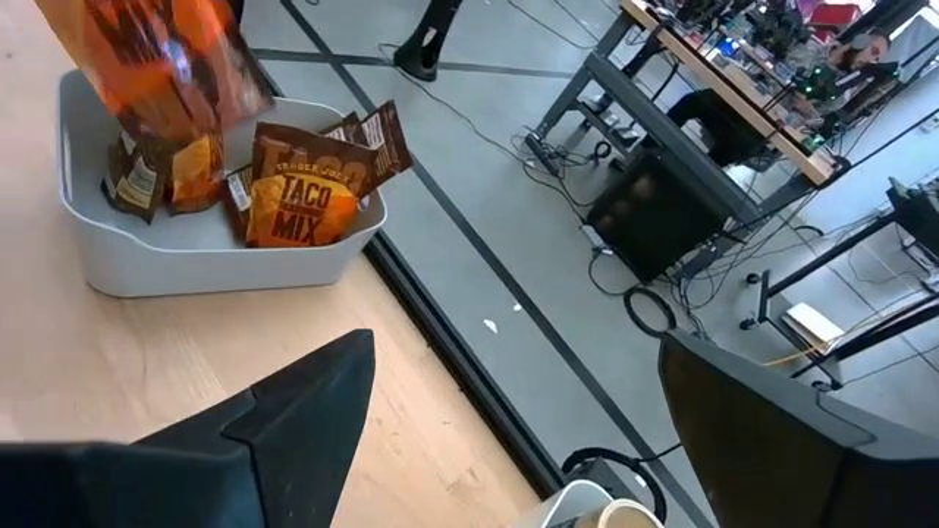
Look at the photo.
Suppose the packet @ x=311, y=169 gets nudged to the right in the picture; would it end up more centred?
Yes
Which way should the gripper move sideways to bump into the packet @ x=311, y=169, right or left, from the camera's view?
Left
